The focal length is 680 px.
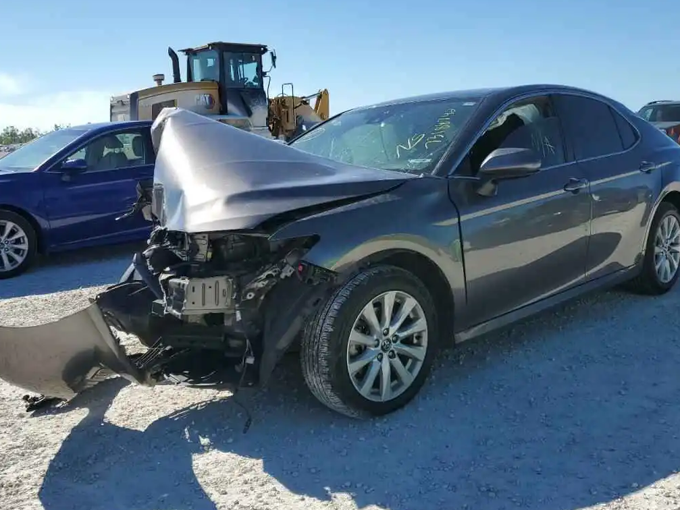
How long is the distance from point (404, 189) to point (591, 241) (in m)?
1.67

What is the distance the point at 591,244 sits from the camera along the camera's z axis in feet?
15.0

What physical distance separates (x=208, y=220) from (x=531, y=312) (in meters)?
2.10

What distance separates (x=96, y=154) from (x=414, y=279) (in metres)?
5.63

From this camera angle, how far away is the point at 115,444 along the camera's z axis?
131 inches

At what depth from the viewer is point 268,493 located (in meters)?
2.87

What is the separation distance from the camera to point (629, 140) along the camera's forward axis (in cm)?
514

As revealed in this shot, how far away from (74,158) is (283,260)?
546 cm

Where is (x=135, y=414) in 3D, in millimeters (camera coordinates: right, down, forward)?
(-1106, 863, 3648)

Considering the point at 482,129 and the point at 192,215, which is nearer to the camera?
the point at 192,215

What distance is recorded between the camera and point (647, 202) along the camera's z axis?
5.12 metres

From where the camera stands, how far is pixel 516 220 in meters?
4.01

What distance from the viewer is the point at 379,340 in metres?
3.42

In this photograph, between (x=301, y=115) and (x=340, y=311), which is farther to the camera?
(x=301, y=115)

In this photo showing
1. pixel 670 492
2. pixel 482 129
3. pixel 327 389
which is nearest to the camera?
pixel 670 492

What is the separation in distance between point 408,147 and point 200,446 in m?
2.09

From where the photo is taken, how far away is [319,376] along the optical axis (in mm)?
3259

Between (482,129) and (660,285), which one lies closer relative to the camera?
(482,129)

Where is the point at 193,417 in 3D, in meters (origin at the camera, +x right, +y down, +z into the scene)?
(-0.78, 0.87, 3.59)

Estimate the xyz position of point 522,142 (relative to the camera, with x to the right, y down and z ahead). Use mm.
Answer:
(1121, -690, 4271)

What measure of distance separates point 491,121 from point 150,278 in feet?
7.15

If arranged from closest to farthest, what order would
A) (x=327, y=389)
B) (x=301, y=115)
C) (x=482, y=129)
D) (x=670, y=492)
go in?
(x=670, y=492)
(x=327, y=389)
(x=482, y=129)
(x=301, y=115)

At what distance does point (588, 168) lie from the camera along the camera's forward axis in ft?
15.2
